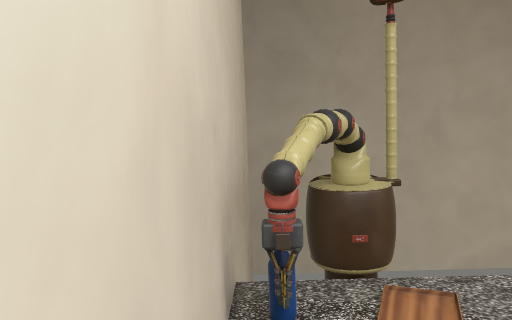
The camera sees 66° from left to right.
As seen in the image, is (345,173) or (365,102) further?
(365,102)

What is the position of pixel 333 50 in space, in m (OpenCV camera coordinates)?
(0.659, -0.931, 3.369)

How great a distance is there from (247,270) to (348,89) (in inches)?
85.59

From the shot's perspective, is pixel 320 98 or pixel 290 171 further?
pixel 320 98

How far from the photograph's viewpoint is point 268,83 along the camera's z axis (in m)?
3.416

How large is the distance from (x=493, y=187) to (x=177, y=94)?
364.9cm

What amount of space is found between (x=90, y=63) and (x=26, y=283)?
0.485ft

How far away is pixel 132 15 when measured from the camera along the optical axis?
1.177ft

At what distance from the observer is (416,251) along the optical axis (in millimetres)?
3524

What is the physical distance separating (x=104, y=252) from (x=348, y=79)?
332.2 centimetres

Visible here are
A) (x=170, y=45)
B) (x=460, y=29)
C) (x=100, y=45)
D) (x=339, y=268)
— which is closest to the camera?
(x=100, y=45)

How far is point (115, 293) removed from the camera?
29.7cm

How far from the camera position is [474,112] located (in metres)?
3.382

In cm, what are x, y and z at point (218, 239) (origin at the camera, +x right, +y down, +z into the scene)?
(-8.1, 17.2, 85.6)

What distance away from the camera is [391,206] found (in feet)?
5.136

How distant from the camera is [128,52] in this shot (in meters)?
0.345

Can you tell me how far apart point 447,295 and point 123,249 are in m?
0.975

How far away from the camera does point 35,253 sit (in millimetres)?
200

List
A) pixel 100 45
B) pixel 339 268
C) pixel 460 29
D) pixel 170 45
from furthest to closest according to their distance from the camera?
pixel 460 29
pixel 339 268
pixel 170 45
pixel 100 45

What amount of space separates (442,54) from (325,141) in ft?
8.730

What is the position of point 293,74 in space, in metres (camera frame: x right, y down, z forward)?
(0.322, -0.734, 3.401)

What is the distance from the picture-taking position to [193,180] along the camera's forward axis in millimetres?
608

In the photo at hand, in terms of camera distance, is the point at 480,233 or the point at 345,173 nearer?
the point at 345,173
